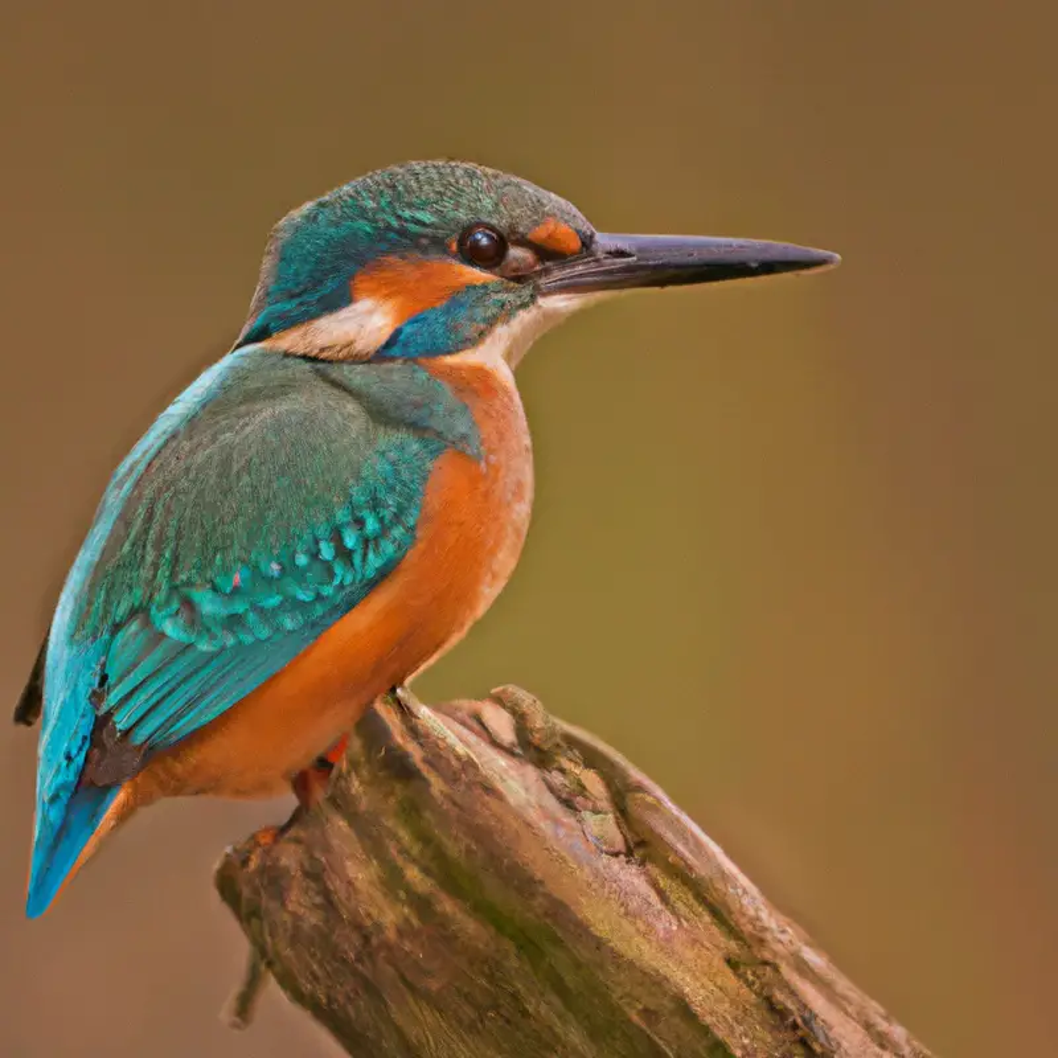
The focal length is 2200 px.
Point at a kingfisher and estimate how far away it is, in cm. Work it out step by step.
Pixel: (320, 499)
Opposite edges: (29, 915), (565, 201)
Span in pixels = sqrt((565 - 29)**2 + (915 - 201)**2) = 893 px
Real span ~ 13.0 cm
Depth = focal length * real span / span in pixels = 2200 * 13.0 / 893 = 32.0 cm
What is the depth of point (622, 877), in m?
0.299
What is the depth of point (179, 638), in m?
0.309
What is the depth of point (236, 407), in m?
0.328
